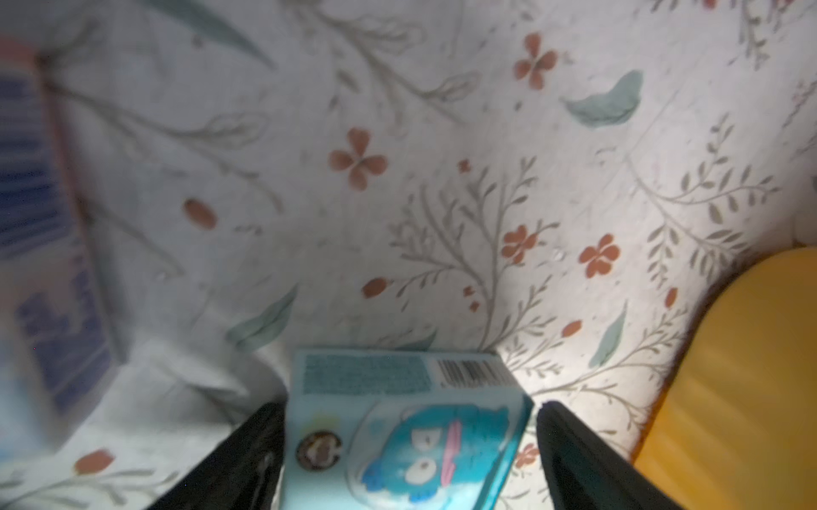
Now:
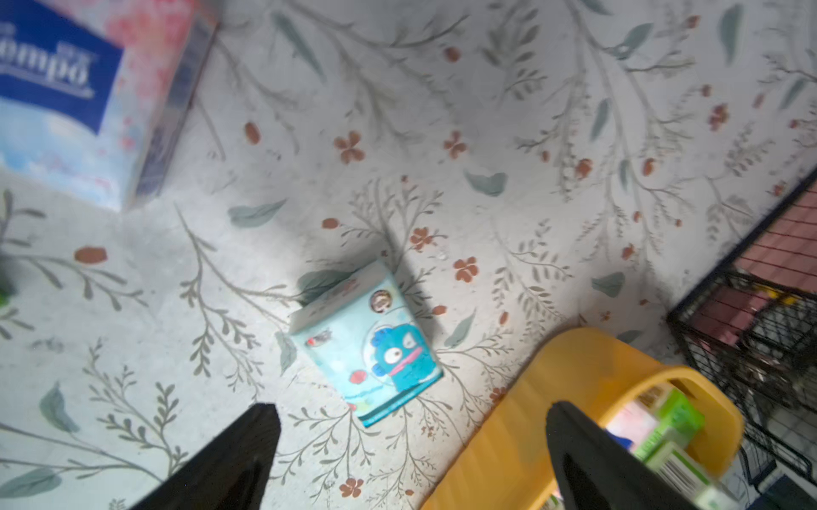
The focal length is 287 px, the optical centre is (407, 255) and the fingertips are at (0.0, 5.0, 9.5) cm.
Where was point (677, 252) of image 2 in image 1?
out of view
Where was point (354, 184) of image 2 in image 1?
[387, 214]
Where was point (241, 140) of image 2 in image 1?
[190, 232]
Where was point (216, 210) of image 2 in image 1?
[209, 343]
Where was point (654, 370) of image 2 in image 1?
out of view
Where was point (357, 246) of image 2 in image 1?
[425, 300]
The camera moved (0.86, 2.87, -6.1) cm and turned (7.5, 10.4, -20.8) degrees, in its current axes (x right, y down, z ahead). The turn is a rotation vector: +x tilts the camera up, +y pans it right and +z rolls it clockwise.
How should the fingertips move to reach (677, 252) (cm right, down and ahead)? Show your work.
Match in image 1: out of view, so can't triangulate
Depth by eye ≈ 22.3 cm
Right of the camera = (x - centre x) · depth / focal length = (677 - 407) · 22.3 / 287 = 21.0 cm
Down from the camera = (y - centre y) · depth / focal length = (252 - 255) · 22.3 / 287 = -0.2 cm
Offset = (right, down, depth) - fingertips = (21.0, -0.2, 22.3) - (0.0, 5.0, 9.5) = (21.0, -5.2, 12.8) cm
Between the fingers? no
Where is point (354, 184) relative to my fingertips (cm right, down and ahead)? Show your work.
Match in image 1: (387, 214)
Lens distortion: small
With the camera's turn undone = (387, 214) rotated by (-7.5, -10.4, 20.8) degrees = (345, 237)
Parallax in y = 237 - 184 = 53 px
Pixels from centre = 237 - 255 = -18 px
Depth = (focal length · move down - pixels from centre · move ahead) / parallax = (287 · 2.87 - (-18) · (-6.1)) / 53 = (823.69 - 109.8) / 53 = 713.89 / 53 = 13.5 cm
Right of the camera ≈ -2.5 cm
Down from the camera ≈ -3.1 cm
Offset = (right, down, depth) - fingertips = (-2.5, -3.1, 13.5) - (0.0, 5.0, 9.5) = (-2.5, -8.1, 4.0) cm
Between the fingers? no
